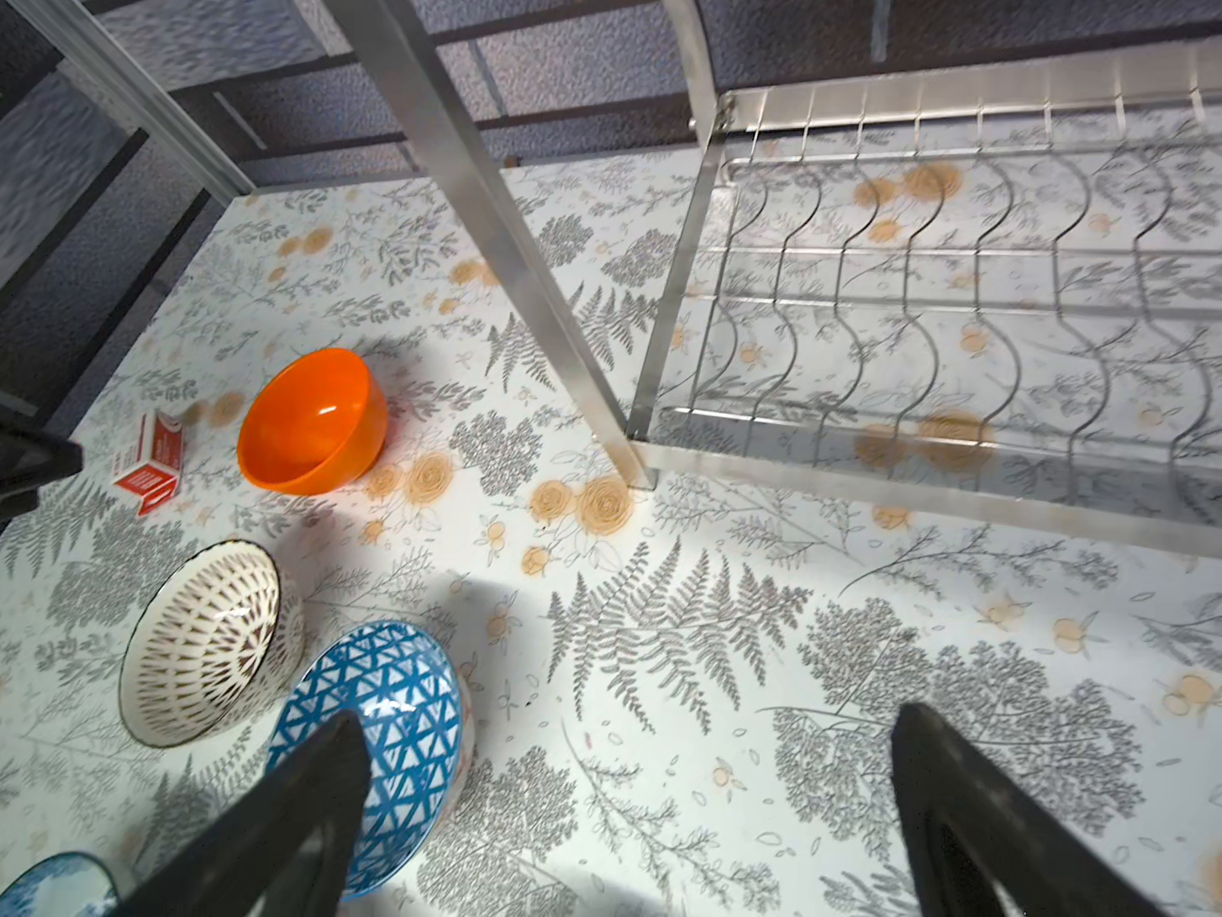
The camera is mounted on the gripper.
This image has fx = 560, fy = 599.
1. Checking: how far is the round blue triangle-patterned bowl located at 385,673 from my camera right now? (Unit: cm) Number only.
33.8
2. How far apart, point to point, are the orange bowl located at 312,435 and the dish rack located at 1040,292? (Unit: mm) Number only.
539
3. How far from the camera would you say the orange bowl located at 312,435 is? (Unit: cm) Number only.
46.2
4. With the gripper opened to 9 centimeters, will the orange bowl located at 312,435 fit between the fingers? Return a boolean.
false
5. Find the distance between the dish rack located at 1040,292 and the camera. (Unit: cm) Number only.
36.1
